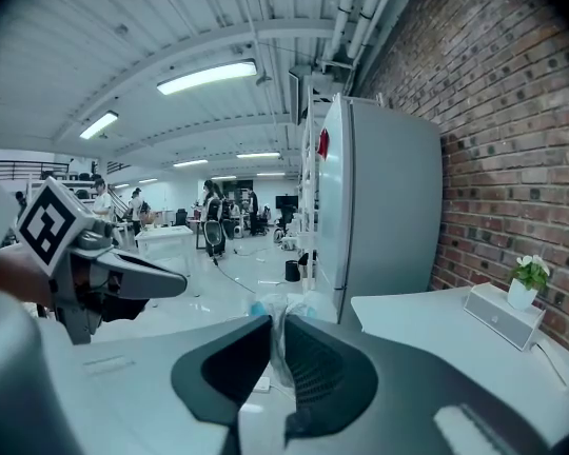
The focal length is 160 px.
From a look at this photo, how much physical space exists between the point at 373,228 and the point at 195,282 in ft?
7.091

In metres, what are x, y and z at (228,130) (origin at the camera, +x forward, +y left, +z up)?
(3.088, 1.206, 2.132)

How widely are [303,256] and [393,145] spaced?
105.4 centimetres

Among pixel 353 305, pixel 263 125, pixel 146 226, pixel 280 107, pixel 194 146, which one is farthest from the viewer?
pixel 194 146

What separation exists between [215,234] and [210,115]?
2346mm

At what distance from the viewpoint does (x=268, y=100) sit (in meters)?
2.299

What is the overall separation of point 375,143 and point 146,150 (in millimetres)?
4942

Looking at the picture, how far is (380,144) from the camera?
0.566 m

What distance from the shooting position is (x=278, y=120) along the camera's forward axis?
278.3 centimetres

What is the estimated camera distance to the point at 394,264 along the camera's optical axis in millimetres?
628

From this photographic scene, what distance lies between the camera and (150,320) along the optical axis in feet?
3.559

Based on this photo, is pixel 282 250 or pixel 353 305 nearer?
pixel 353 305

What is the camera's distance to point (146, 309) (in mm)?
1232

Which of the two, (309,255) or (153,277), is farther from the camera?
(309,255)

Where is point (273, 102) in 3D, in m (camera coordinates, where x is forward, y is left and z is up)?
(2.380, 0.181, 2.155)

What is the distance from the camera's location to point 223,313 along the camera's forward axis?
135.9cm

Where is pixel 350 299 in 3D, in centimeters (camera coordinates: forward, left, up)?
(65.7, -30.4, -32.7)

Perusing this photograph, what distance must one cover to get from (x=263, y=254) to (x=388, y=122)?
3033mm

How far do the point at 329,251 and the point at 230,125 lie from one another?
3304 millimetres

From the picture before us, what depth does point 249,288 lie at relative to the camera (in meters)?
1.887

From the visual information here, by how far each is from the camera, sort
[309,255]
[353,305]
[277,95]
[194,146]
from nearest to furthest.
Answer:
1. [353,305]
2. [309,255]
3. [277,95]
4. [194,146]

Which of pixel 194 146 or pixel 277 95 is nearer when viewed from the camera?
pixel 277 95

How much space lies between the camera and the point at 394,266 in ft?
2.062
